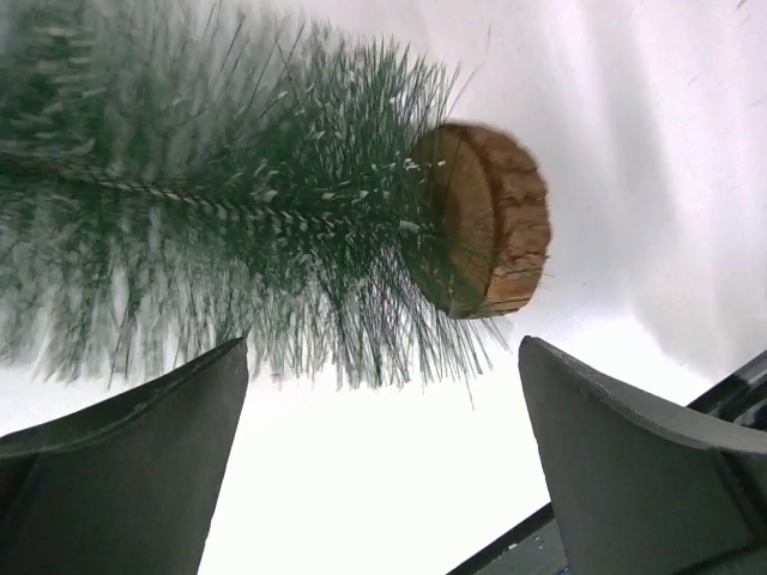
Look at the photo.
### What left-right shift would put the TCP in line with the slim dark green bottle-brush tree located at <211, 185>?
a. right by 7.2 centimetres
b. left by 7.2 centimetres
b

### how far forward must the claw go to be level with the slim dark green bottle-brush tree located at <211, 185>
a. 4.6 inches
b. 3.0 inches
b

